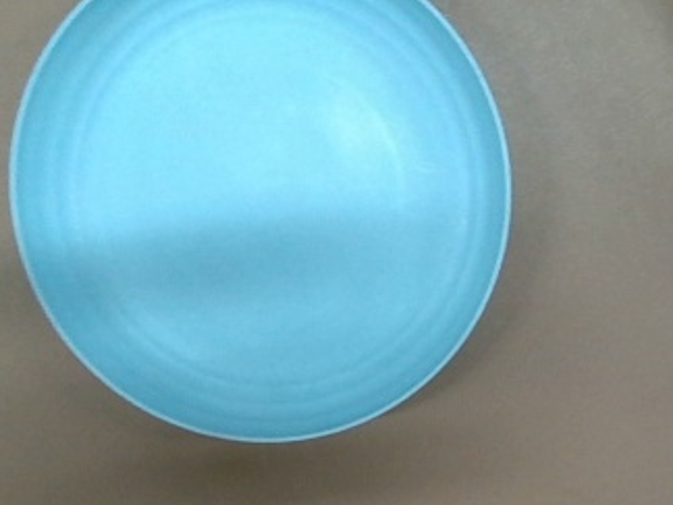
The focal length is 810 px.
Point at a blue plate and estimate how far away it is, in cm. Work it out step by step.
Location: (260, 181)
Endpoints: (23, 265), (496, 107)
Span in pixels = √((496 - 23)² + (265 - 107)²) = 499 px
Real span ≈ 20.2 cm
Distance from the camera = focal length · real span / span in pixels = 810 · 20.2 / 499 = 32.8 cm
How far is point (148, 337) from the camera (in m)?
0.352
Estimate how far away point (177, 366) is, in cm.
35.4
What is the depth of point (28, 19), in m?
0.326
